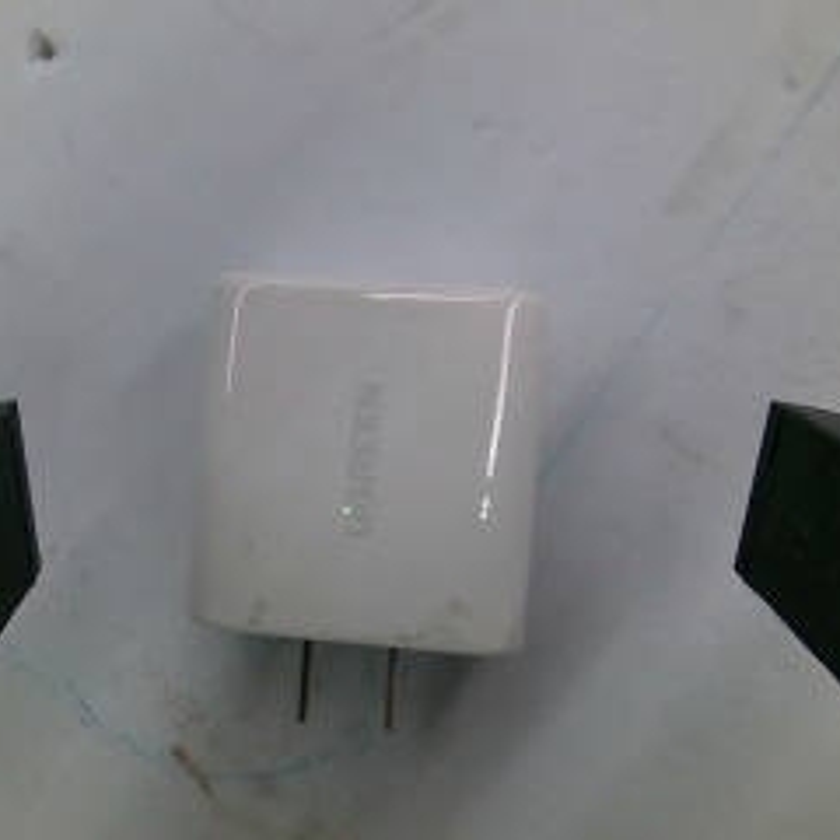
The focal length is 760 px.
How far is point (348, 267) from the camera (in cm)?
12.3
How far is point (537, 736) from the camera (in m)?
0.118
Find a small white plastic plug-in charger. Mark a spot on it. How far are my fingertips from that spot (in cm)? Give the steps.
Where the fingertips would meet: pixel (387, 463), depth ≈ 11.2 cm
Small white plastic plug-in charger: pixel (372, 379), depth ≈ 9.5 cm
Forward = object depth - fingertip depth = 9.5 - 11.2 = -1.7 cm
Right of the fingertips ≈ -0.3 cm
Down from the fingertips ≈ -1.1 cm
Distance = √(forward² + right² + down²) = √((-1.7)² + (-0.3)² + (-1.1)²) = 2.0 cm
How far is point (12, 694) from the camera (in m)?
0.124
